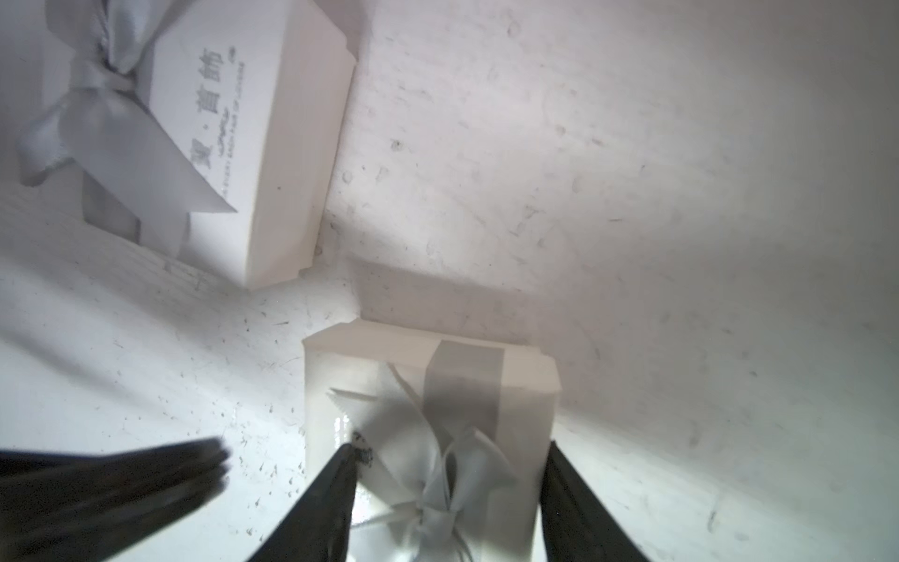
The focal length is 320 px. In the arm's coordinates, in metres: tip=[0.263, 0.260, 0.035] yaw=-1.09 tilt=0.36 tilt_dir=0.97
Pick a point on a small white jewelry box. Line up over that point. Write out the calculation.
Small white jewelry box: pixel (369, 383)
Going straight down, the gripper lands at: (449, 457)
Error right in the picture ~ -0.022 m
Error up in the picture ~ 0.024 m
Picture right, in the arm's axes = (cos(yaw), sin(yaw)) = (cos(-1.09), sin(-1.09)) = (0.462, -0.887)
Picture up, in the arm's axes = (-sin(yaw), cos(yaw)) = (0.887, 0.462)
Move = error right * picture right + error up * picture up = -0.022 * (0.462, -0.887) + 0.024 * (0.887, 0.462) = (0.011, 0.031) m
New position = tip + move = (0.263, 0.260) + (0.011, 0.031) = (0.274, 0.291) m
Length of the move = sqrt(0.011**2 + 0.031**2) = 0.033 m
Lined up to begin with (within 0.02 m)? 0.033 >= 0.02, so no
